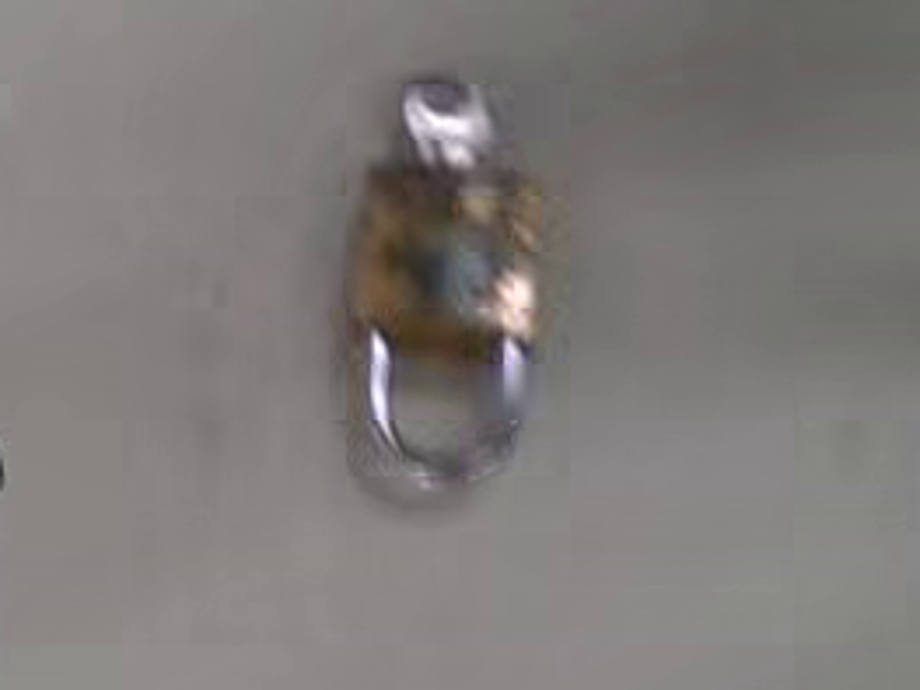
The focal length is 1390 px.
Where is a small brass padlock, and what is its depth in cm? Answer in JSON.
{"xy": [442, 292], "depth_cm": 16.9}
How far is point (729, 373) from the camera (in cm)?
16.5
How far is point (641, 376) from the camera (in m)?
0.165
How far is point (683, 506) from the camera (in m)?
0.158
